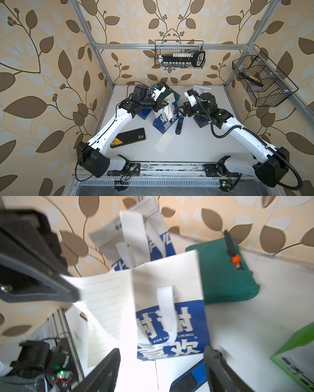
[request] how far away is the thin white lined paper receipt near 105,297 from the camera in this shot
[reply] 5.0 in.
[request] Does pointing the jaws straight at the thin white lined paper receipt near 105,297 require an upward or a downward shift in the gripper camera image?
[reply] Up.
[request] The thin white lined paper receipt near 105,297, relative to the gripper: left side or right side?
[reply] Left.
